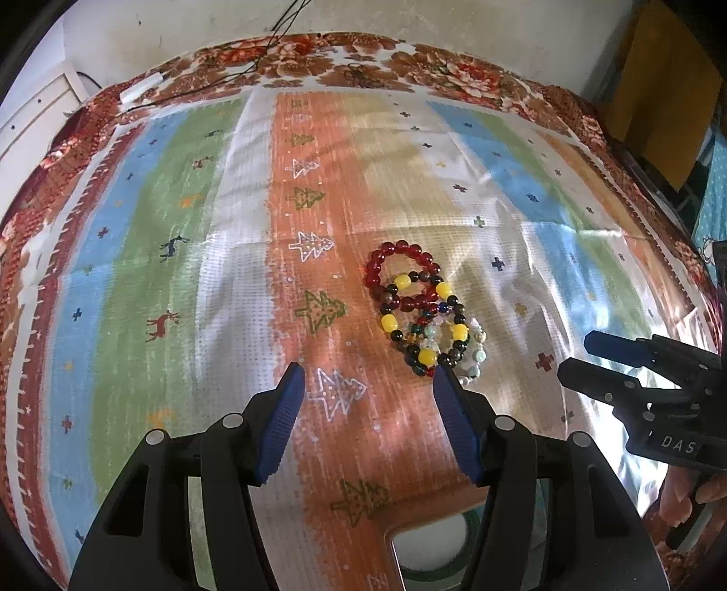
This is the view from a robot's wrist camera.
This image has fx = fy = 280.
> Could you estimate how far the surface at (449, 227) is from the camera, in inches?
11.3 in
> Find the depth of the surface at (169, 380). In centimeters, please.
16.7 cm
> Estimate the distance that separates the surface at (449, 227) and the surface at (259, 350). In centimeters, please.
22.4 cm
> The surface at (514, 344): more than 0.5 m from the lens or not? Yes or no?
no
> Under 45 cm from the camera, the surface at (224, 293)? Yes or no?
yes
